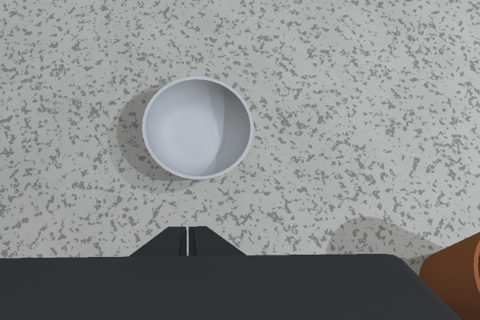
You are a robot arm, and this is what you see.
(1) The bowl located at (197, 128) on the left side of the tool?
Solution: No.
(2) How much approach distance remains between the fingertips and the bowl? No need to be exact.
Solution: About 255 mm.
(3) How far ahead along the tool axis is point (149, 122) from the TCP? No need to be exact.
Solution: About 237 mm.
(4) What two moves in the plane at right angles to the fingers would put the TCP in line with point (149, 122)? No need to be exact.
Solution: Left 34 mm, up 2 mm.
